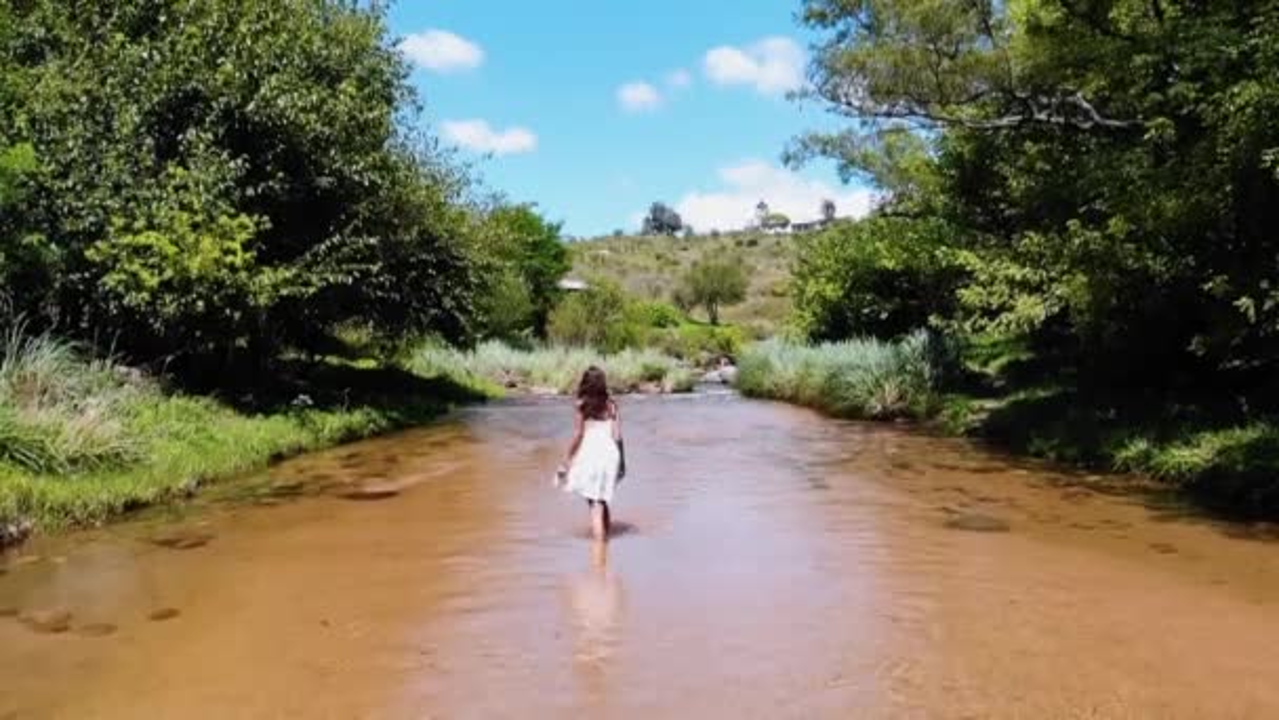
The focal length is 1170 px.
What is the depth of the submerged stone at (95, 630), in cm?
818.0
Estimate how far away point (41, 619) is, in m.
8.461
